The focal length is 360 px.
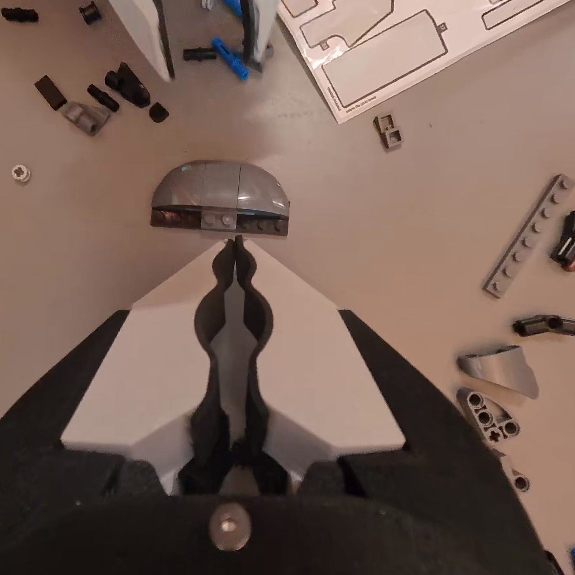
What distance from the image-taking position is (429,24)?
182mm

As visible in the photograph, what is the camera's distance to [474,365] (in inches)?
6.65

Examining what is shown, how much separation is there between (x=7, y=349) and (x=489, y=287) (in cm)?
22.2

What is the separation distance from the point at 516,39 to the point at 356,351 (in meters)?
0.193

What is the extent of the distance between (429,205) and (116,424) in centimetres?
16.4

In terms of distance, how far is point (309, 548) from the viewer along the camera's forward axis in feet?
0.162

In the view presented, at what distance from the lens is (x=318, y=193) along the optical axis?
17.4 centimetres

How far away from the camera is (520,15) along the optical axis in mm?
188

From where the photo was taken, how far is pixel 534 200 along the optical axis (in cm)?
18.5

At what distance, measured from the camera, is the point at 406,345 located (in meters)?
0.175

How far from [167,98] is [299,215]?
0.087 metres

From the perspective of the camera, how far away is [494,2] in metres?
0.185

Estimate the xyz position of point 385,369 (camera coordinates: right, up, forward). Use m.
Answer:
(0.020, -0.018, 0.083)

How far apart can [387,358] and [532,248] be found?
0.131 meters

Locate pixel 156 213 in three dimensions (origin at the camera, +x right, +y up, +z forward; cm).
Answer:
(-6.3, 3.5, 16.1)

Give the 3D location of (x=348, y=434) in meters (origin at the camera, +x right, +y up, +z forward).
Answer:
(0.010, -0.027, 0.069)

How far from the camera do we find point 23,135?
0.517 feet
